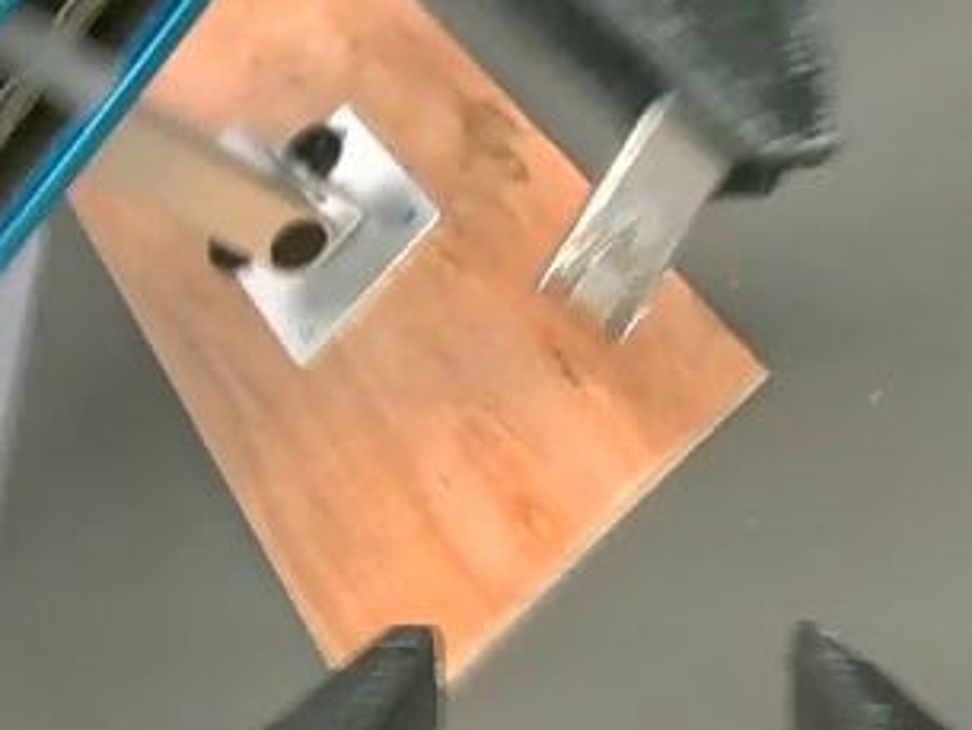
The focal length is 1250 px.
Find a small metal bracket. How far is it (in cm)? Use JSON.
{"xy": [610, 266], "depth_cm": 16.4}
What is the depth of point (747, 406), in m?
0.489
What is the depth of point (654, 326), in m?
0.509
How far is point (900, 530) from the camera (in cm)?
44.9
